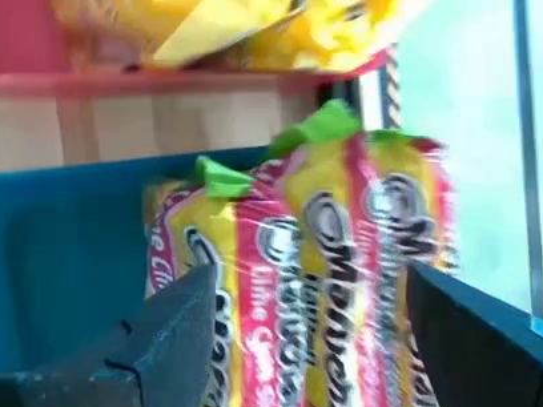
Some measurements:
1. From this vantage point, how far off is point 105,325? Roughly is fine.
22 cm
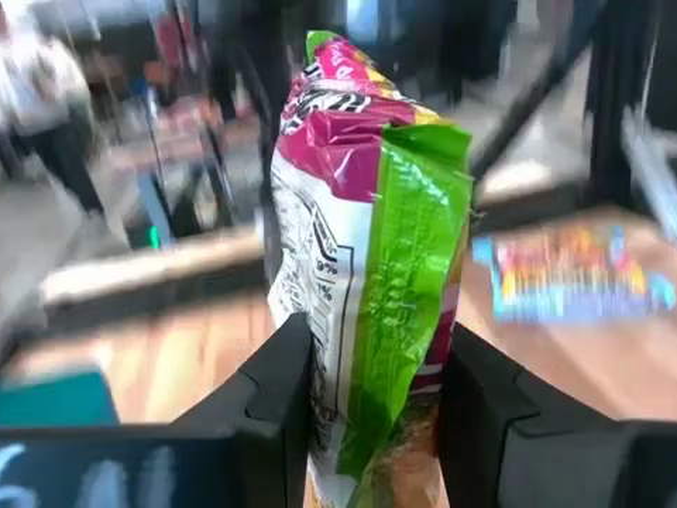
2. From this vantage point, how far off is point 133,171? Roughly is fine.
145 cm
